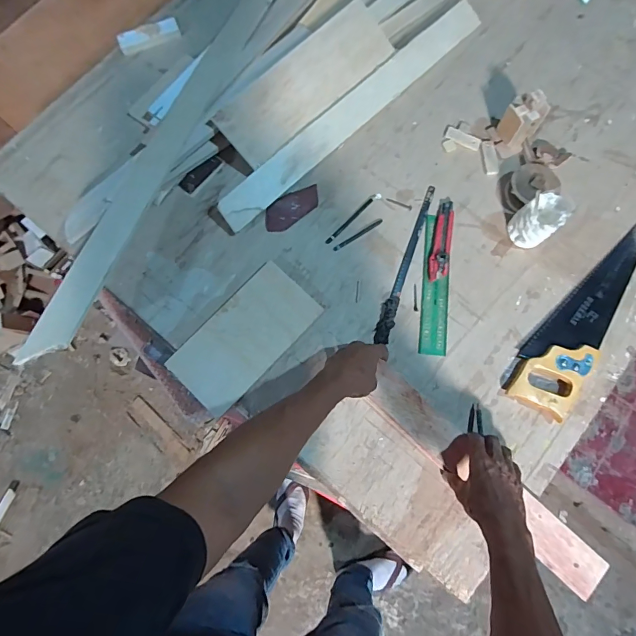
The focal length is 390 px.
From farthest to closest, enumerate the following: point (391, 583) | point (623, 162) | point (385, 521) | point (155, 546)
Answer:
point (391, 583)
point (623, 162)
point (385, 521)
point (155, 546)

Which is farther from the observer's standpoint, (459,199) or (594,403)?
(459,199)

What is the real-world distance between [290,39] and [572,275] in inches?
27.00

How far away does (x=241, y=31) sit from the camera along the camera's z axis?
74.7cm

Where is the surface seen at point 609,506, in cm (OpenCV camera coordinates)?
(84.0, 54.3, 113.6)

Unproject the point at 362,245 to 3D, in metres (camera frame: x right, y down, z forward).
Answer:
(0.079, -0.130, 0.709)

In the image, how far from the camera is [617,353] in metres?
0.67

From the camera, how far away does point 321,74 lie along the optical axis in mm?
731

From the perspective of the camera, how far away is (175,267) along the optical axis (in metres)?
0.69

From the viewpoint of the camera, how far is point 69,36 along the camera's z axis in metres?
1.07

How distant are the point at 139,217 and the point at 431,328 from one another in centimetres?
50.8

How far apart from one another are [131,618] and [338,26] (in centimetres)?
87.5

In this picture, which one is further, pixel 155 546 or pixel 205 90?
pixel 205 90

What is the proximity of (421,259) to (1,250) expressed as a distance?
1.36 m

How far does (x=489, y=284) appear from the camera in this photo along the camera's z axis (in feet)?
2.28

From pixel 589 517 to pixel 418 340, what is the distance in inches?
38.60

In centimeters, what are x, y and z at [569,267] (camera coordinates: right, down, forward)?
(44.6, -8.9, 70.0)

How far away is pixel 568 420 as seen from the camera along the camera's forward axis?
64.1 cm

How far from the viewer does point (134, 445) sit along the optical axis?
1351 mm

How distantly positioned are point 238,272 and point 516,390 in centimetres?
50.5

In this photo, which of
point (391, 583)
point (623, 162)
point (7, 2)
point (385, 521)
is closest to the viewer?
point (385, 521)

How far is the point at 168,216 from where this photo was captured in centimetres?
71.8

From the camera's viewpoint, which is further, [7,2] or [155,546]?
[7,2]
